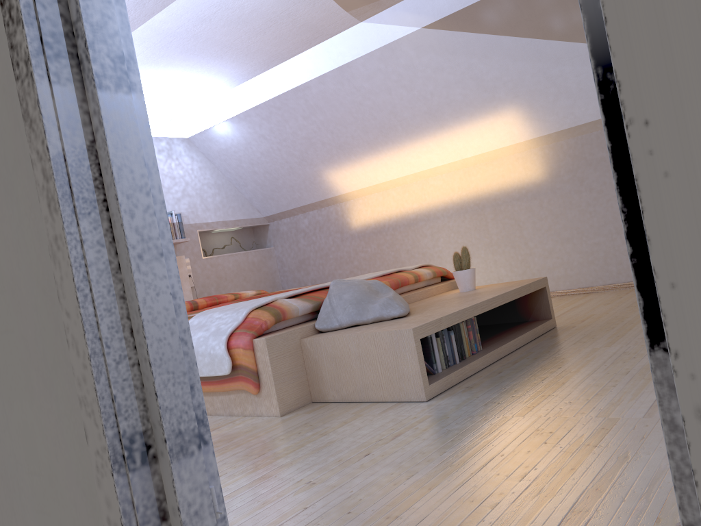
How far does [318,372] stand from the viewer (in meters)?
2.82

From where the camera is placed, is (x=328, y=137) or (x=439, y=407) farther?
(x=328, y=137)

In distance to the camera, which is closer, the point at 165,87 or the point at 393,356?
the point at 393,356

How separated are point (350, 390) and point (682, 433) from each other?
2.23 meters

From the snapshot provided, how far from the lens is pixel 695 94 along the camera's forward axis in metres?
0.43

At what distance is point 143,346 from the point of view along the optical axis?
1.07 meters

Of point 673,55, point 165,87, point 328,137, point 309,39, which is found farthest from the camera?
point 328,137

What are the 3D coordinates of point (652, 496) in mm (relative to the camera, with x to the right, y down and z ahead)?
(648, 502, 1304)

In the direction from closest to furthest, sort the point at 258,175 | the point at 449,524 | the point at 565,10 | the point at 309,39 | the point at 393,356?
the point at 449,524
the point at 393,356
the point at 565,10
the point at 309,39
the point at 258,175

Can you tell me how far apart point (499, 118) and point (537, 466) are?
3.76m

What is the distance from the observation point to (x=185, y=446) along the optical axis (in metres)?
1.10

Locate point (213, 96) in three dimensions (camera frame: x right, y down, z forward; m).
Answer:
(-1.29, -1.56, 5.69)

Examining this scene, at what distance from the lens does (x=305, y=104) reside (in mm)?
5425

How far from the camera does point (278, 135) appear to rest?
5.84 m

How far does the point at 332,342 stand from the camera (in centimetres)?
275

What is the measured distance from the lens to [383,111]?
5200 millimetres

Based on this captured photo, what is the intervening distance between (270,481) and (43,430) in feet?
2.21

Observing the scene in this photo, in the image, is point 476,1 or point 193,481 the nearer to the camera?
point 193,481

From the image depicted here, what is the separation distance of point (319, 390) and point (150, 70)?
3.16m

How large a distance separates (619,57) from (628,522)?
42.3 inches

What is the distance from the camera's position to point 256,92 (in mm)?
5506

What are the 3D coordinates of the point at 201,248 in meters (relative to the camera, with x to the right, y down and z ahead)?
(-1.53, -0.15, 6.24)

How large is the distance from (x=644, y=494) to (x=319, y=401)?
1721 mm
